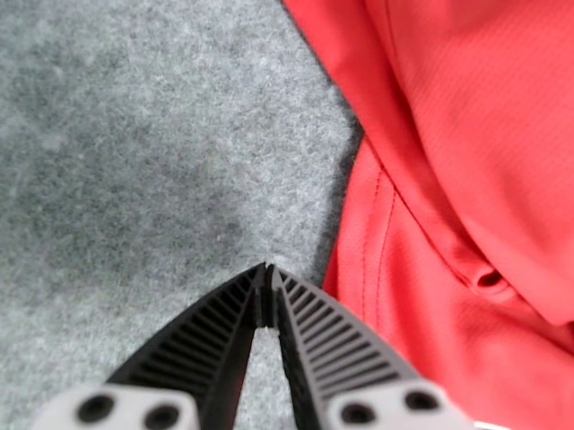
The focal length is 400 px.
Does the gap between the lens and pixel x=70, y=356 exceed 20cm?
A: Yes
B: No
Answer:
B
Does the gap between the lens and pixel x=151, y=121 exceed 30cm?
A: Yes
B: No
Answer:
B
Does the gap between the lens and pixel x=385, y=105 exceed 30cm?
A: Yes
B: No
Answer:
B
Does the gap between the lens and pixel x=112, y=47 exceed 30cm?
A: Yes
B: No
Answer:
B
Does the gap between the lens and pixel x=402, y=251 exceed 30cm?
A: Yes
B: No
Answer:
B
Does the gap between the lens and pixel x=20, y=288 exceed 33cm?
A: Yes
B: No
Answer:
B
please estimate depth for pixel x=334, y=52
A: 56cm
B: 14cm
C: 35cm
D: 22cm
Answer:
B
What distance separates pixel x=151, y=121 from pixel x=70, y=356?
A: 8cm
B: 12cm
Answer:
A
